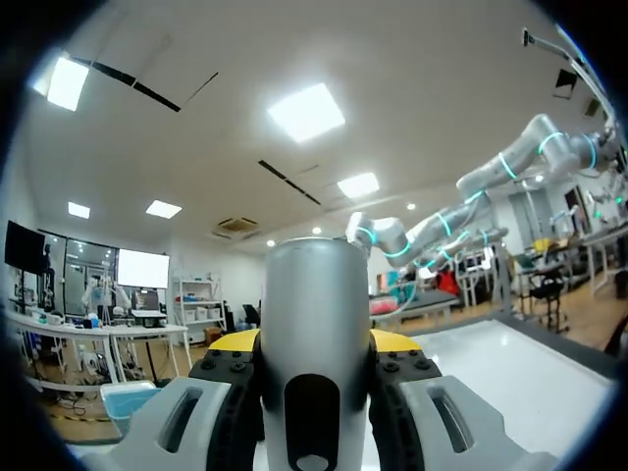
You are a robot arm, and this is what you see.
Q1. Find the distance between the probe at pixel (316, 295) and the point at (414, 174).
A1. approximately 3.67 meters

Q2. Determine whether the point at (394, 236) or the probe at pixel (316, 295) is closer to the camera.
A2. the probe at pixel (316, 295)

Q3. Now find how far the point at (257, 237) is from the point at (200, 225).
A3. approximately 1.55 meters

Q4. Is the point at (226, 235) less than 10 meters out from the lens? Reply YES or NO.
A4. YES

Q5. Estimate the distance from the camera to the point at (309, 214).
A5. approximately 4.32 meters

